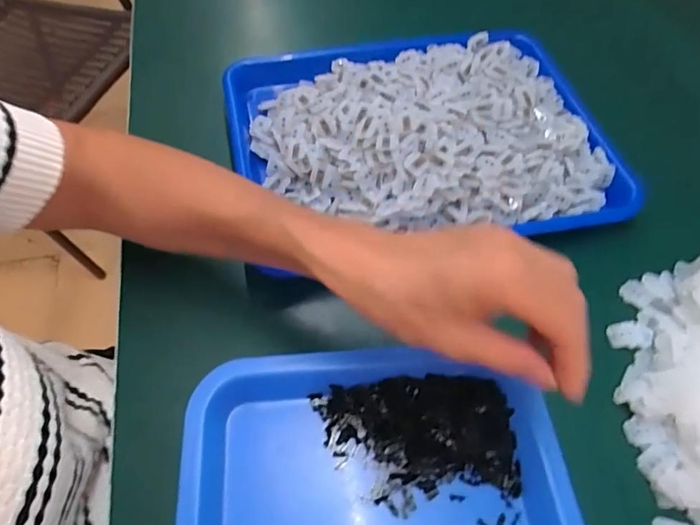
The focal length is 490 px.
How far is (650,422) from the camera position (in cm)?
34.0

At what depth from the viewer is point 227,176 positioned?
0.31 meters

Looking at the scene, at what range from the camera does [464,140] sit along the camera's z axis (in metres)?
0.41

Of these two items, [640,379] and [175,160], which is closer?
[175,160]

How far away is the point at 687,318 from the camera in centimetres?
36.3

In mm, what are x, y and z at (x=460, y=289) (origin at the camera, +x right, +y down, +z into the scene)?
(51, 12, 237)

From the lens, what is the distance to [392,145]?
0.39 metres

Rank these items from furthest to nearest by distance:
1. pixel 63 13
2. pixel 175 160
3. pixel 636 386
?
pixel 63 13 > pixel 636 386 > pixel 175 160

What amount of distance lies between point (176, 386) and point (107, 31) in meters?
0.97

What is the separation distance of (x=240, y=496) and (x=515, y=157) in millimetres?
324

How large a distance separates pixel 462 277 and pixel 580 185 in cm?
24.0

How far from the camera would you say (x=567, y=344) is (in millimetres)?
249

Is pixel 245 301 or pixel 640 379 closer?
pixel 640 379

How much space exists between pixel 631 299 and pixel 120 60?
1.03 metres

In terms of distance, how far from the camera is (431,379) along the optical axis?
34.2cm

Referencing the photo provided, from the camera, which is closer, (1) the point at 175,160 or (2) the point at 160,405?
(1) the point at 175,160

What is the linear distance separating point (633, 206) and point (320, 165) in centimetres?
25.7

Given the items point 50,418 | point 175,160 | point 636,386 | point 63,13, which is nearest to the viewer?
point 50,418

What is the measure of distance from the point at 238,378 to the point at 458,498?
155 millimetres

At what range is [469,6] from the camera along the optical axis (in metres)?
1.07

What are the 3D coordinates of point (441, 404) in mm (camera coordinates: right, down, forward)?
(59, 92, 336)

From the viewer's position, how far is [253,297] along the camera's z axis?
40.4 cm

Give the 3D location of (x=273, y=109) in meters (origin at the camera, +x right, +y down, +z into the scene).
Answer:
(-0.075, -0.148, 0.461)
